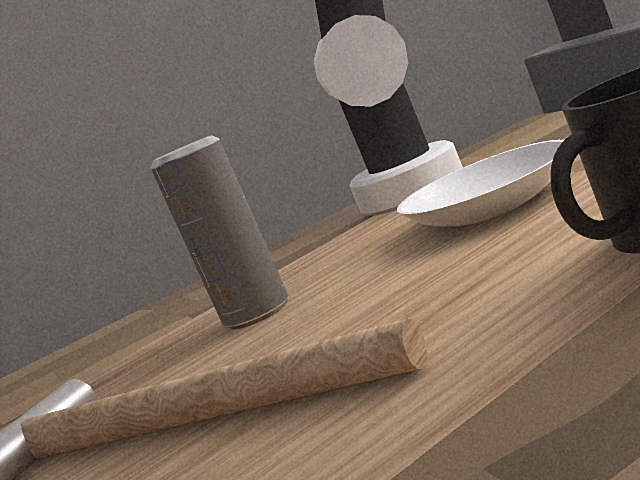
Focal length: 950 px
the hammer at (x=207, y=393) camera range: 0.501m
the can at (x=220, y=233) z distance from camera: 0.666m
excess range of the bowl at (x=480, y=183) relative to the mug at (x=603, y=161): 0.289m
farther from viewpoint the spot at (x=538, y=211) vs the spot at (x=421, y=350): the spot at (x=538, y=211)
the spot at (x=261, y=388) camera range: 0.485m
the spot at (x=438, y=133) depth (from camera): 4.006m
